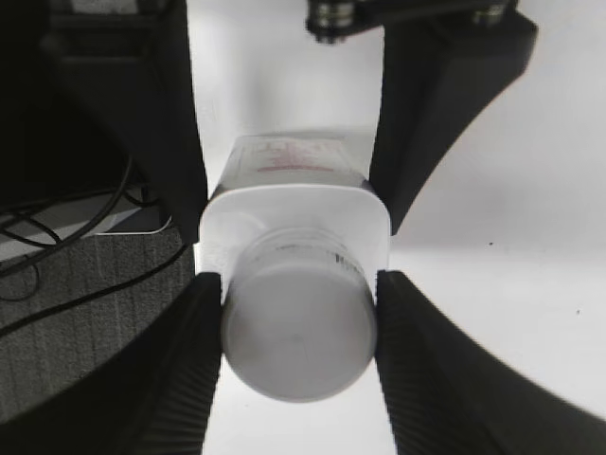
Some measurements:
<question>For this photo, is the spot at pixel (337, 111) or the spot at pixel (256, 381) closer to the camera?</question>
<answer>the spot at pixel (256, 381)</answer>
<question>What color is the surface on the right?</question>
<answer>White or light grey</answer>
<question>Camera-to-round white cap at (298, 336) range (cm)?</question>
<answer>about 11.4 cm</answer>
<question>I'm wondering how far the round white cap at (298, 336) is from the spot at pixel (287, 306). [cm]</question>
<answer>about 0.8 cm</answer>
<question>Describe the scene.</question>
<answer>A black gripper is around a white bottle-like object with a rounded cap, seen from above. Behind it is a pale, smooth surface. At the left there are dark cables and a dark grey textured area.</answer>
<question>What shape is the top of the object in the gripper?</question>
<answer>The top of the object is round, like a disc.</answer>
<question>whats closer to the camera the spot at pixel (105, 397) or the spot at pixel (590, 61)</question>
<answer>the spot at pixel (105, 397)</answer>
